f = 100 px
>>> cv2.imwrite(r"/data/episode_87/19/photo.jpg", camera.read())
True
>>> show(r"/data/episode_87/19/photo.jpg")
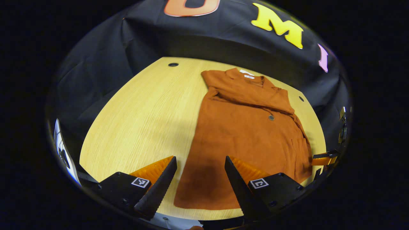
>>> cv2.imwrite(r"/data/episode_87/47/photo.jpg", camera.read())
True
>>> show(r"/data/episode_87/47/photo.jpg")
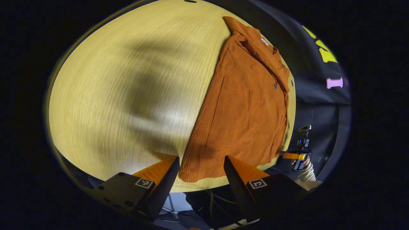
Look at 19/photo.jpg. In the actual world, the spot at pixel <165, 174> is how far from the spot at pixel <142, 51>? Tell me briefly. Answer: I'd say 0.580 meters.
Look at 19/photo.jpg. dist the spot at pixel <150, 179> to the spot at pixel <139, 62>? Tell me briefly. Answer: Approximately 0.618 meters.
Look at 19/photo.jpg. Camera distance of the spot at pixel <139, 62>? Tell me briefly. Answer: Looks like 0.398 meters.
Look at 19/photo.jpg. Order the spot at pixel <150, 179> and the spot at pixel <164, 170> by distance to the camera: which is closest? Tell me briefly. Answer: The spot at pixel <150, 179>, it seems.
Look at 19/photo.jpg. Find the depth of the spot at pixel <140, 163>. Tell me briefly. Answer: Somewhere near 0.154 meters.
